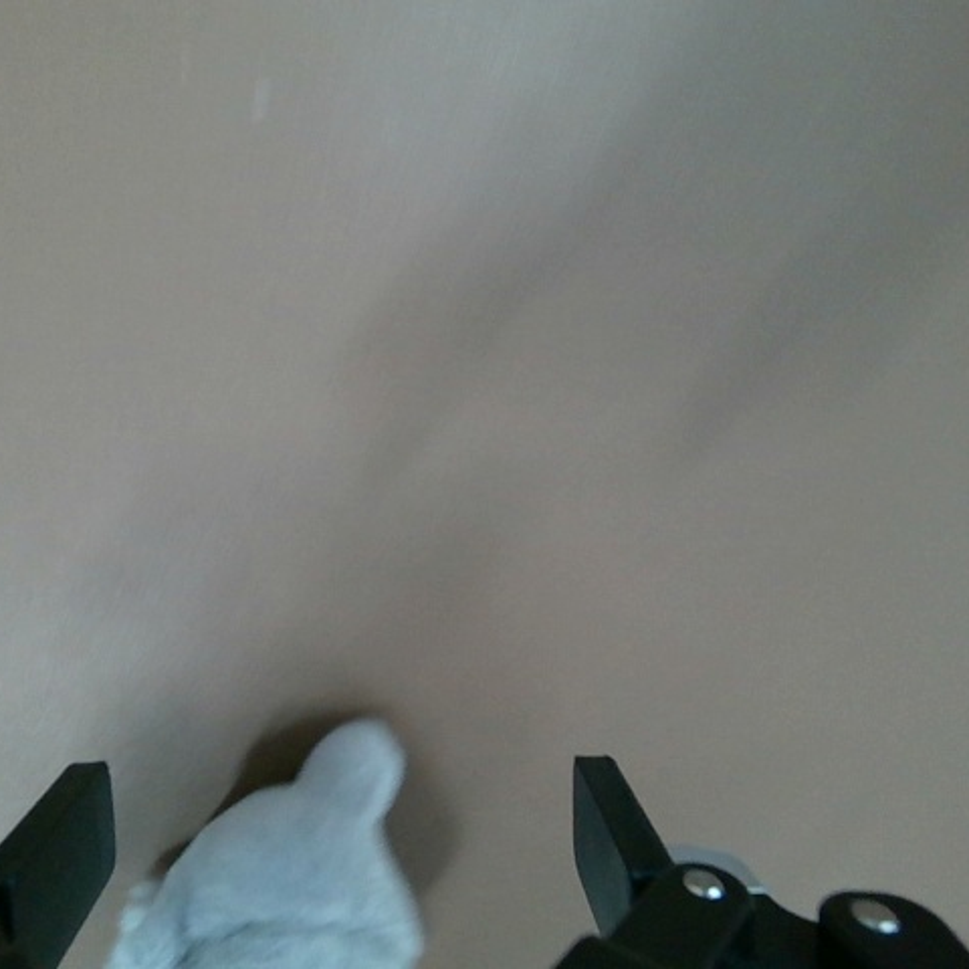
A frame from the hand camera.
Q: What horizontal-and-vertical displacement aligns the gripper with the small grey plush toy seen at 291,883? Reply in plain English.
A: That's 0.022 meters to the left and 0.074 meters down.
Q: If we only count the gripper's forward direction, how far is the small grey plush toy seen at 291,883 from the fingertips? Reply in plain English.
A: The small grey plush toy seen at 291,883: 0.073 meters.
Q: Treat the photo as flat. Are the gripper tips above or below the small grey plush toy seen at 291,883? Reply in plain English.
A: The gripper tips appear above the small grey plush toy seen at 291,883 in the photo.
